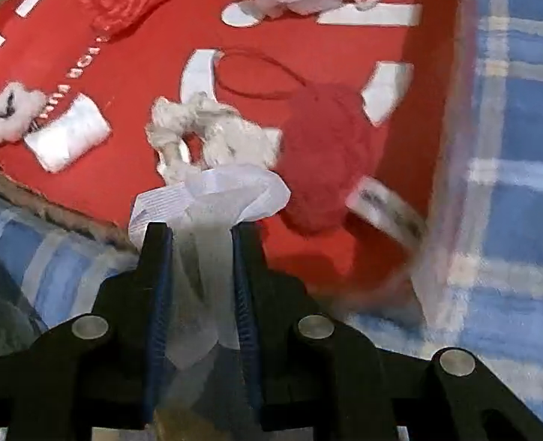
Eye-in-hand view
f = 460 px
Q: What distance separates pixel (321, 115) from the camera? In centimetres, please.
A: Its depth is about 18.8 cm.
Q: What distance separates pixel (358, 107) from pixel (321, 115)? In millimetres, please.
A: About 17 mm.
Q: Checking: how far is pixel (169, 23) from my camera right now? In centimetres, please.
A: Somewhere near 31.1 cm.
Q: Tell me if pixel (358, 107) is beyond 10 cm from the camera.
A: Yes
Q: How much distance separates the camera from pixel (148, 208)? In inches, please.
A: Looks like 5.3 in.
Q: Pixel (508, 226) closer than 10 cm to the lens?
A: No
